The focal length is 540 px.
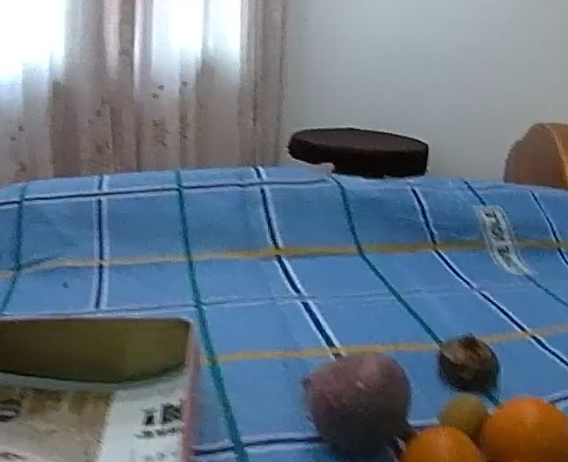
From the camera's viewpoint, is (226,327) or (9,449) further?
(226,327)

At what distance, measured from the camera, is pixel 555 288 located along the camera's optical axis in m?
0.456

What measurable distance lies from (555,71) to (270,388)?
2571 mm

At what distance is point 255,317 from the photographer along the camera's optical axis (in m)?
0.374

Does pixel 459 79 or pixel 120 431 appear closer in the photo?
pixel 120 431

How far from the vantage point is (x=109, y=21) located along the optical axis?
1402mm

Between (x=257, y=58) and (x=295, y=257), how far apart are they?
6.934ft

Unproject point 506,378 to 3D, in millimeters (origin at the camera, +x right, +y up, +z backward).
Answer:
(143, -91, -311)

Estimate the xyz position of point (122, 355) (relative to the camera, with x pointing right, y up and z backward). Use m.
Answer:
(-0.091, -0.067, -0.281)

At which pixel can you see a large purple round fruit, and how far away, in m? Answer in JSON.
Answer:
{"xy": [358, 402], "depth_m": 0.228}

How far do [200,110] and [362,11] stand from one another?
1.018 metres

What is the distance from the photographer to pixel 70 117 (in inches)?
55.73

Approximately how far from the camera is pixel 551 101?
7.716 feet

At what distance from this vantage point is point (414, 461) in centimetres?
21.1

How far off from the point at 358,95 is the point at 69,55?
1.621 m

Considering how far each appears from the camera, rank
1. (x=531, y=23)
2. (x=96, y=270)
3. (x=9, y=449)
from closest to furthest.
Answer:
(x=9, y=449) → (x=96, y=270) → (x=531, y=23)

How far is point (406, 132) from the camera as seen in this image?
2.626 meters

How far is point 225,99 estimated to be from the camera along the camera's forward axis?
2.235m
